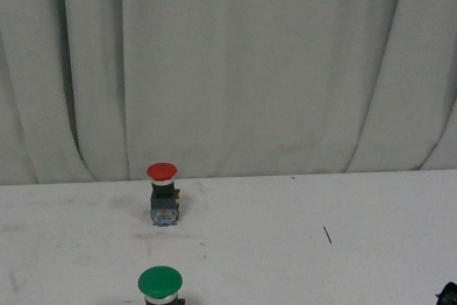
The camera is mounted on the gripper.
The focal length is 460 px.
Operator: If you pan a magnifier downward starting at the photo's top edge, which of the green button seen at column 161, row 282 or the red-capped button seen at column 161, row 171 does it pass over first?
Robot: the red-capped button
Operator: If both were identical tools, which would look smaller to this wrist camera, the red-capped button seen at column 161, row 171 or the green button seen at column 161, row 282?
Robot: the red-capped button
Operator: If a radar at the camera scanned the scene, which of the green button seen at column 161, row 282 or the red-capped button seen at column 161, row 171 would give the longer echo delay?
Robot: the red-capped button
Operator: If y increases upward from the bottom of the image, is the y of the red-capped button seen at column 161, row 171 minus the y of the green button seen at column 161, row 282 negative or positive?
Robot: positive
